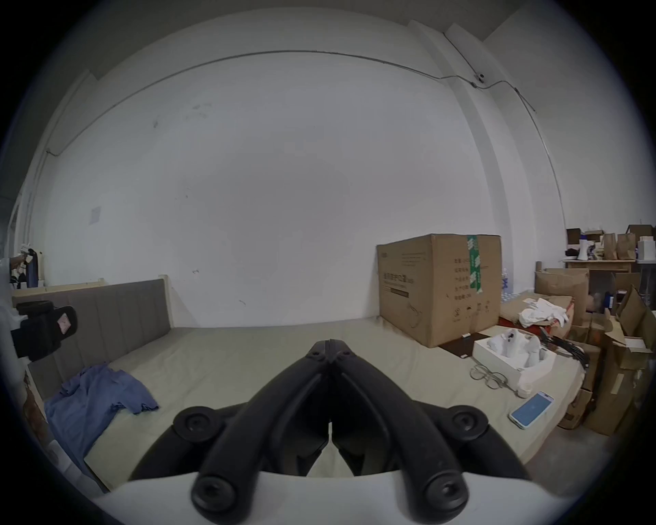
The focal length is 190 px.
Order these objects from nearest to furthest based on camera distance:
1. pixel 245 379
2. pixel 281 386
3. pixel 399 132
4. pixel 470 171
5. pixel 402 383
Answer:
1. pixel 281 386
2. pixel 402 383
3. pixel 245 379
4. pixel 399 132
5. pixel 470 171

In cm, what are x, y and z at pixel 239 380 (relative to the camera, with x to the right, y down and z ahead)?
(-30.6, 40.7, 54.7)

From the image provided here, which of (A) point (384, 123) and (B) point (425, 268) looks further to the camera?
(A) point (384, 123)

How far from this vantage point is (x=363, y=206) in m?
1.29

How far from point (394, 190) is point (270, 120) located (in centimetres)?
110.7

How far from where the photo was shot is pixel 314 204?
4.082 ft

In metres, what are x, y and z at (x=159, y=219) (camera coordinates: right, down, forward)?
(-1.264, -0.323, 1.068)

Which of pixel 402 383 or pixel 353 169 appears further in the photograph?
pixel 353 169

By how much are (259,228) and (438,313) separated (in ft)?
3.66

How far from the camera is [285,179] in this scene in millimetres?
1216

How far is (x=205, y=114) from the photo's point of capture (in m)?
1.11

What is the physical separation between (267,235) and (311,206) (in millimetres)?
344

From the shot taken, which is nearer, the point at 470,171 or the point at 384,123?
the point at 384,123

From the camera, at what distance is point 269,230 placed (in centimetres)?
120.0

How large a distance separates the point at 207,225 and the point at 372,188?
46.55 inches

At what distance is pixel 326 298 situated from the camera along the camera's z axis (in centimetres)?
125.6

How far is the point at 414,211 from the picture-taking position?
1.35 meters

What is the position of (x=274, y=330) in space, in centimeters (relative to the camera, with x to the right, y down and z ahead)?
(-31.9, 40.7, 109.6)

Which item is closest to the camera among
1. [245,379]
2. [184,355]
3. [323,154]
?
[245,379]

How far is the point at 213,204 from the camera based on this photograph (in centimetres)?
114.0

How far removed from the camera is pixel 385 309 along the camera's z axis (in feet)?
3.94

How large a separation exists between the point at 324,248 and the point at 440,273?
73.9 centimetres

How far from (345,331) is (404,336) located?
13.00 inches
